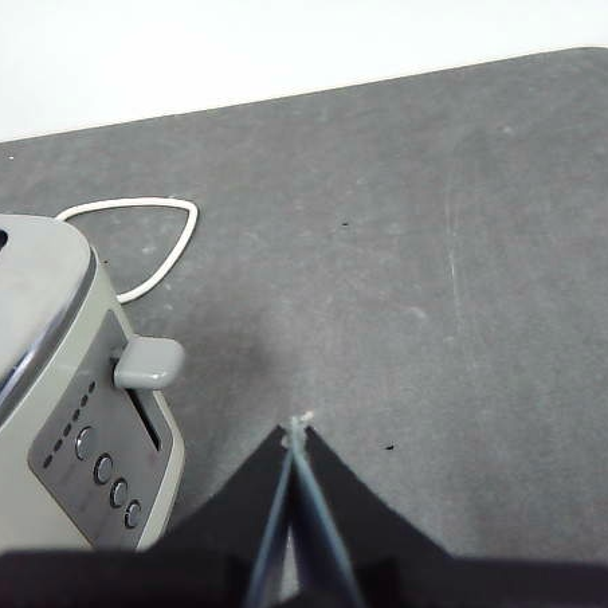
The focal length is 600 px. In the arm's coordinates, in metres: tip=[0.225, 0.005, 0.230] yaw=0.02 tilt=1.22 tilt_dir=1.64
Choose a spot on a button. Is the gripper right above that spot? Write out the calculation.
Button: at (104, 469)
Spot straight below the gripper: below the picture
Error right in the picture: about -0.105 m
Error up in the picture: about 0.077 m
Picture right, in the arm's axes = (cos(yaw), sin(yaw)) = (cos(0.02), sin(0.02)) = (1.000, 0.020)
Picture up, in the arm's axes = (-sin(yaw), cos(yaw)) = (-0.020, 1.000)
Move = error right * picture right + error up * picture up = -0.105 * (1.000, 0.020) + 0.077 * (-0.020, 1.000) = (-0.107, 0.075) m
New position = tip + move = (0.225, 0.005) + (-0.107, 0.075) = (0.118, 0.080) m
Length of the move = sqrt((-0.107)^2 + 0.075^2) = 0.131 m
Lined up (within 0.02 m)? 0.131 >= 0.02, so no
